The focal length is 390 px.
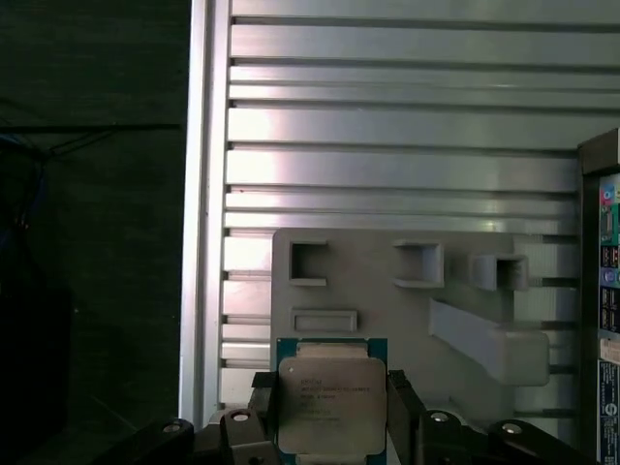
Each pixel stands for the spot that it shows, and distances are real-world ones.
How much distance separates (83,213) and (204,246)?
1.054m

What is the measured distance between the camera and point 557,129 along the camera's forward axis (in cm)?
35.5

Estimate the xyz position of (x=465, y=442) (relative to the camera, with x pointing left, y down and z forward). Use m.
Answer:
(-0.045, 0.058, 0.108)

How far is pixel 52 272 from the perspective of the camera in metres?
1.197

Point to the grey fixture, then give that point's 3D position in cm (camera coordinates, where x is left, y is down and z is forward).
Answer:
(387, 301), at (-7.1, 5.8, 34.3)

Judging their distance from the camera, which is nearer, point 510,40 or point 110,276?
point 510,40

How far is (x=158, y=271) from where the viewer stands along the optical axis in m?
1.195

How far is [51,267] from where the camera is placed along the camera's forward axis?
1.198 metres

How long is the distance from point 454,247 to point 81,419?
4.257 ft

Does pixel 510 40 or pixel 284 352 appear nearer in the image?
pixel 284 352

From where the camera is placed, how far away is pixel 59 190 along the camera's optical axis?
3.972ft

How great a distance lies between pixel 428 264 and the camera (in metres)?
0.327

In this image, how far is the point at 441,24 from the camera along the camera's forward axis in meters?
0.359

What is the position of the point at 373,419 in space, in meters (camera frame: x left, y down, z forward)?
(-0.026, 0.072, 0.150)

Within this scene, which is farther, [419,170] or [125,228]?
[125,228]

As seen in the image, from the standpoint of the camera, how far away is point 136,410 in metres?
1.174

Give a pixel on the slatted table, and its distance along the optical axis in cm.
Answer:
(387, 127), 35.6 cm

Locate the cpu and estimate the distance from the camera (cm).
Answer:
(331, 388), 15.1 cm

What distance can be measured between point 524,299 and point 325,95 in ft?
0.863

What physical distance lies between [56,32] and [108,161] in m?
0.463
